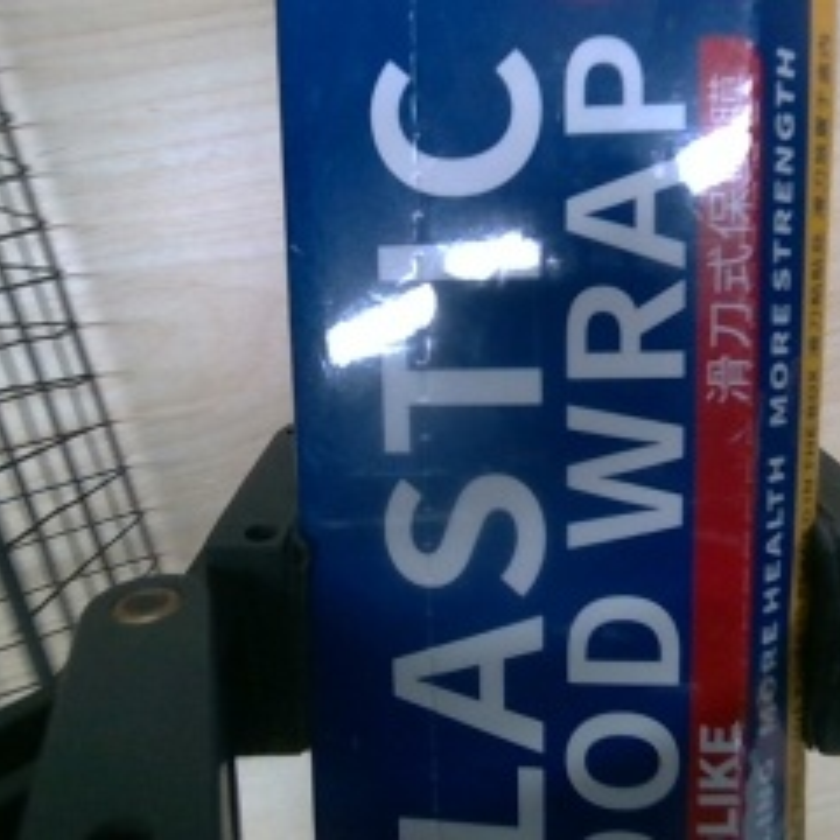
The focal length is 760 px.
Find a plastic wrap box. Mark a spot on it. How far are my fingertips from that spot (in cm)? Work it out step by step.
Where the fingertips would meet: at (523, 470), depth ≈ 11.4 cm
Plastic wrap box: at (558, 152), depth ≈ 6.9 cm
Ahead = object depth - fingertip depth = 6.9 - 11.4 = -4.5 cm
Right of the fingertips ≈ -0.1 cm
Down from the fingertips ≈ -3.2 cm
Distance = √(ahead² + right² + down²) = √((-4.5)² + (-0.1)² + (-3.2)²) = 5.5 cm
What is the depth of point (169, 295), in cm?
19.7
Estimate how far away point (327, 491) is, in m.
0.076
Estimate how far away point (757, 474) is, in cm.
7.3
